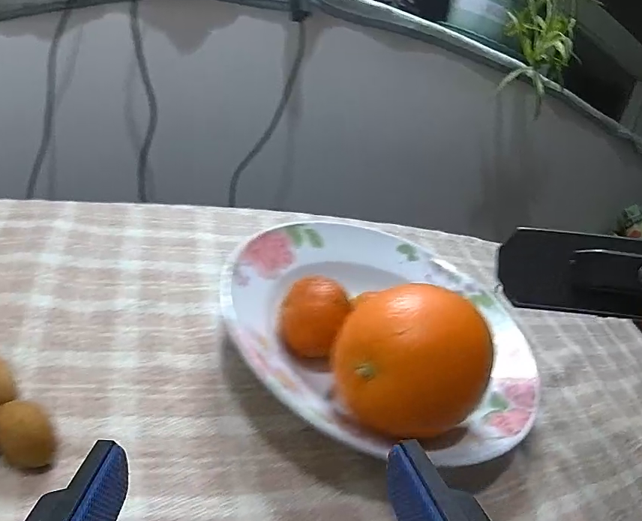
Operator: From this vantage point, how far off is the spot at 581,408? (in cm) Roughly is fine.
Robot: About 27 centimetres.
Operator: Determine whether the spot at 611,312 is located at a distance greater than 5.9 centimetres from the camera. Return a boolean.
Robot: True
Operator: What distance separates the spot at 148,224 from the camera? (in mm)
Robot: About 298 millimetres.
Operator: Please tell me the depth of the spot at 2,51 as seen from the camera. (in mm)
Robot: About 348 millimetres.
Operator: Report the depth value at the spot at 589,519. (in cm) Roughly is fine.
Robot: About 19 centimetres.
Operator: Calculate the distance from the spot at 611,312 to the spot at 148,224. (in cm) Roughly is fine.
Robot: About 28 centimetres.
